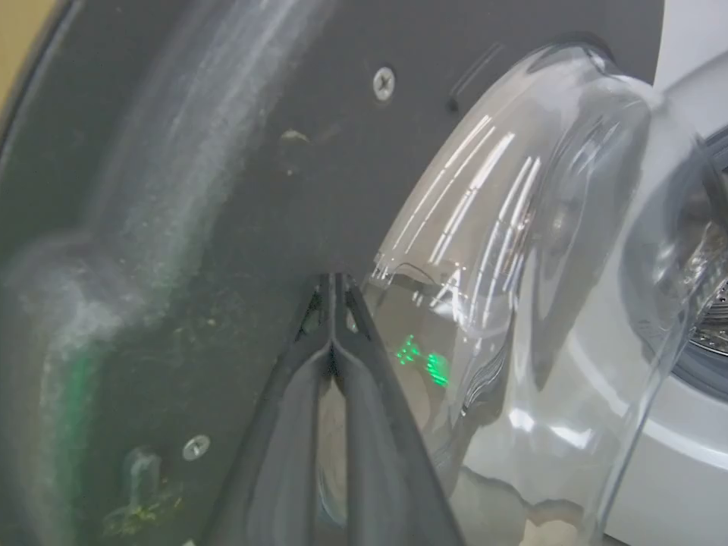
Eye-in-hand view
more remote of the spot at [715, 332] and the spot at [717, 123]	The spot at [715, 332]
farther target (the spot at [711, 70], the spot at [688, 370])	The spot at [688, 370]
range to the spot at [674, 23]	32.5 centimetres
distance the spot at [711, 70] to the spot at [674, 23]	5.6 centimetres
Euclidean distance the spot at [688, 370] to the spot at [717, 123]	27.7 centimetres
